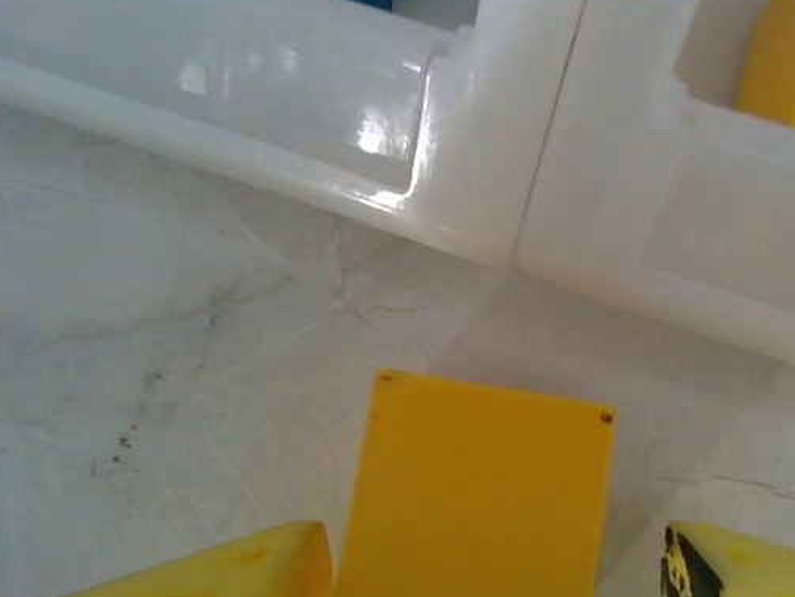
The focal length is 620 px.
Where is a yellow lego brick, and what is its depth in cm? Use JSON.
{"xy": [466, 577], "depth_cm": 7.6}
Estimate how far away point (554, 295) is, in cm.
11.3
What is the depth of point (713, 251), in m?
0.075
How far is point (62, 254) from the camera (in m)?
0.117
